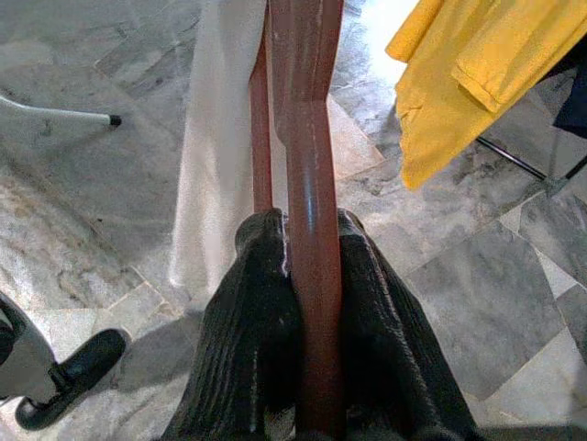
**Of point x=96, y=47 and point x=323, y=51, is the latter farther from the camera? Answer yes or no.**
no

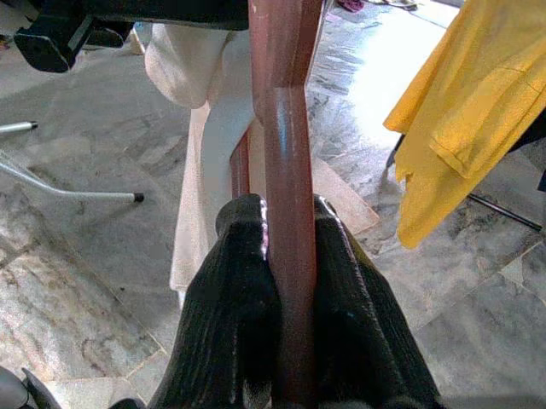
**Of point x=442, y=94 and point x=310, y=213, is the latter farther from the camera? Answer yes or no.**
no

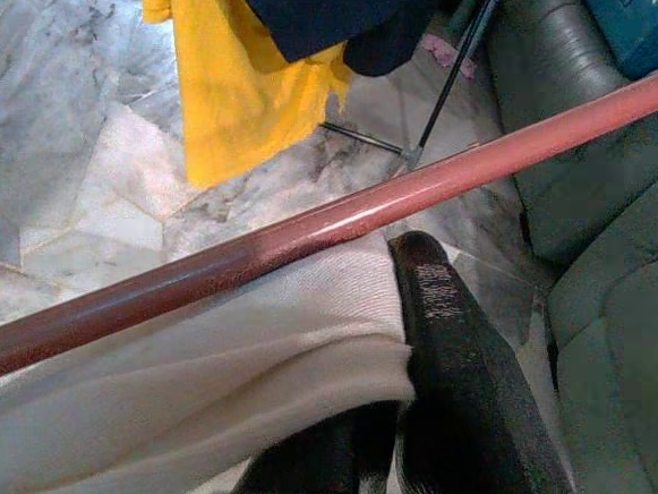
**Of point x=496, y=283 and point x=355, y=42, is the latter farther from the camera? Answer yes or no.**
no

